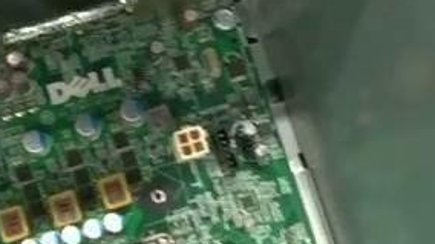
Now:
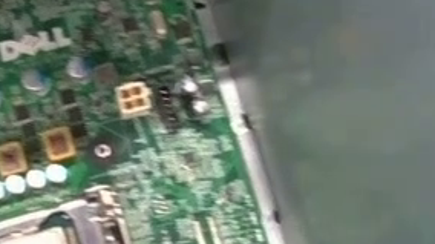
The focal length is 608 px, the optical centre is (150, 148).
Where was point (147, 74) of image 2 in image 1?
[202, 115]
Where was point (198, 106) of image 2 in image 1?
[258, 150]
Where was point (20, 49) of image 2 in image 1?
[70, 91]
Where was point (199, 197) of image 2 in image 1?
[259, 242]
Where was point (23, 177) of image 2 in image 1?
[79, 227]
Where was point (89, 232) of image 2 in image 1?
out of view
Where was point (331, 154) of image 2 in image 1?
[418, 212]
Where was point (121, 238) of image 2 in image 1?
out of view
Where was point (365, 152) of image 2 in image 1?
out of view
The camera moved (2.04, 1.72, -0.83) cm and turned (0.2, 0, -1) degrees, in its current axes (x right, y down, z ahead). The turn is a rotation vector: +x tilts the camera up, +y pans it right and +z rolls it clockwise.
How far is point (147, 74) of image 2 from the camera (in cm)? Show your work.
Same point in image 1: (202, 115)
Lens distortion: small
Corrected for the turn = (202, 115) rotated by (-0.2, 0, 1) degrees = (203, 118)
Shift in x = 203 - 147 = 56 px
Pixels from centre = 203 - 150 = 53 px
Depth = (focal length · move right - pixels from centre · move ahead) / shift = (608 · 2.04 - 53 · (-0.83)) / 56 = (1240.32 - (-43.99)) / 56 = 1284.31 / 56 = 22.9 cm
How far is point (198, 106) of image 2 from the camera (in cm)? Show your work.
Same point in image 1: (258, 150)
Lens distortion: small
Corrected for the turn = (258, 150) rotated by (-0.2, 0, 1) degrees = (258, 154)
Shift in x = 258 - 198 = 60 px
Pixels from centre = 258 - 150 = 108 px
Depth = (focal length · move right - pixels from centre · move ahead) / shift = (608 · 2.04 - 108 · (-0.83)) / 60 = (1240.32 - (-89.64)) / 60 = 1329.96 / 60 = 22.2 cm
